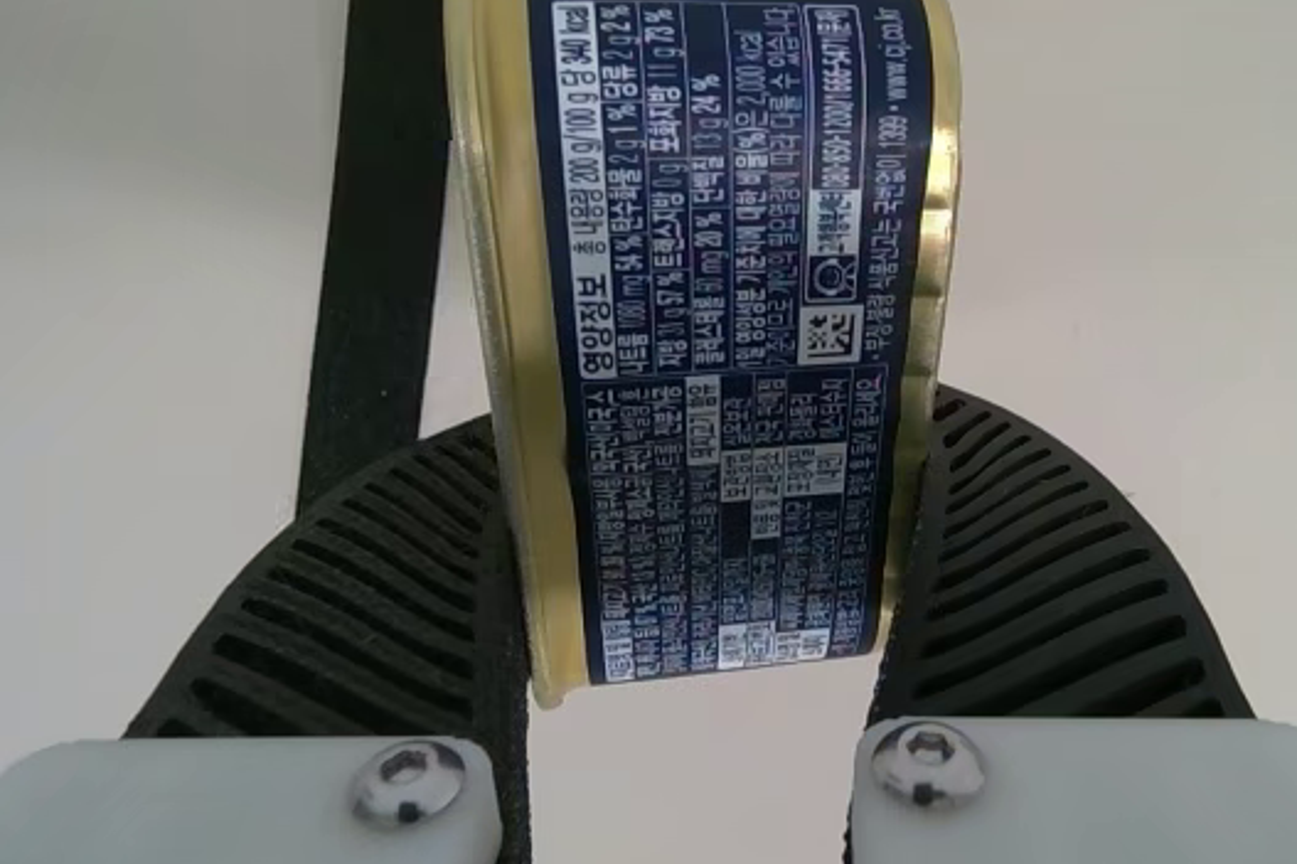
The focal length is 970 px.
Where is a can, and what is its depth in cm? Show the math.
Location: (734, 294)
Edge pixels: (483, 314), (951, 249)
Size in the image = √((951 − 483)² + (314 − 249)²) = 472 px
Actual size ≈ 4.4 cm
Depth = focal length × actual size / size in the image = 970 × 4.4 / 472 = 9.0 cm
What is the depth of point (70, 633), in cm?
20.6
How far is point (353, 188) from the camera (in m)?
0.220
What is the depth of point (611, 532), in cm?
9.8
